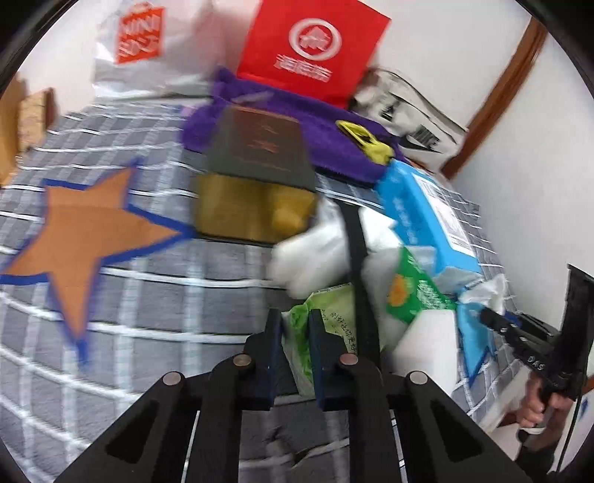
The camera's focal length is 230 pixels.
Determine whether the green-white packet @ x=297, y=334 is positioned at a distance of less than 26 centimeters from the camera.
Yes
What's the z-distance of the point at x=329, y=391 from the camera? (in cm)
6.5
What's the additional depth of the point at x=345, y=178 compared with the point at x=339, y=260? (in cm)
13.5
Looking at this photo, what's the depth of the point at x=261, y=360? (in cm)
7.7
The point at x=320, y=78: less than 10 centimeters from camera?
No
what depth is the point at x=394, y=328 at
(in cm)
12.9
